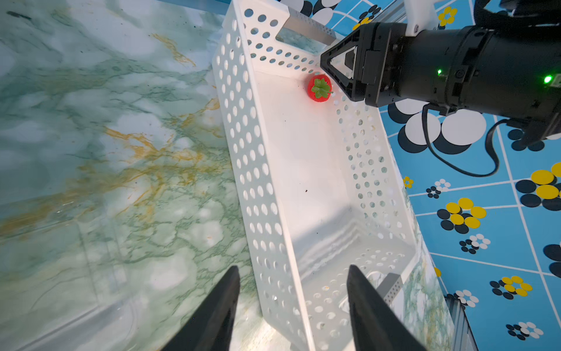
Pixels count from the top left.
From where the picture was taken, the spot at x=367, y=266 is about 25cm away.
In this image, the depth of the spot at x=219, y=47 is roughly 19cm.
Seen from the camera, the spot at x=127, y=85 lies at a depth of 16cm.
The estimated depth of the spot at x=76, y=315 from the camera is 12cm.
Along the camera's viewing axis, the spot at x=443, y=18 is 42cm out.
From the lens, the spot at x=152, y=36 is about 18cm away.
The spot at x=516, y=132 sits 40cm from the camera.
